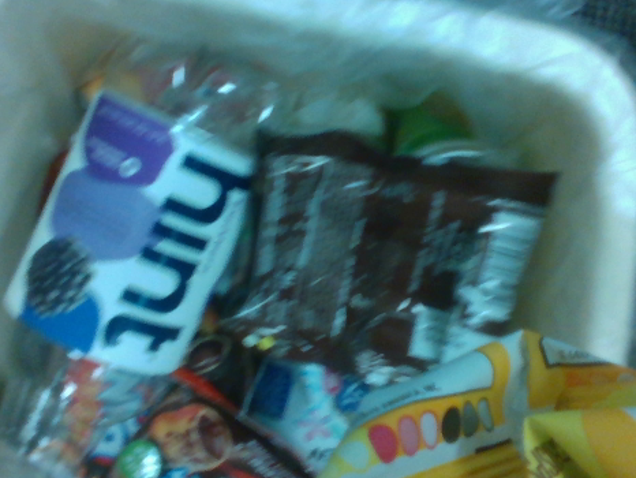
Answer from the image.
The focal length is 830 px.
> How far apart, point to point, are the spot at (228,351) and the spot at (205,230) (inches)?
2.5
> Depth to the spot at (205,230), please. (Unit: inches)
11.3
> Depth of the spot at (243,167) from the viewer (inches)?
11.3
> Say how much deeper the spot at (4,471) sits than the spot at (603,243). (Unit: inches)
1.9
> The spot at (179,165) or the spot at (228,351): which one is nearer the camera?
spot at (179,165)
> How distant is the spot at (524,241) from the spot at (4,471) (inches)?
8.2
> How far does the camera sit from the spot at (524,241) (inches)?
11.5
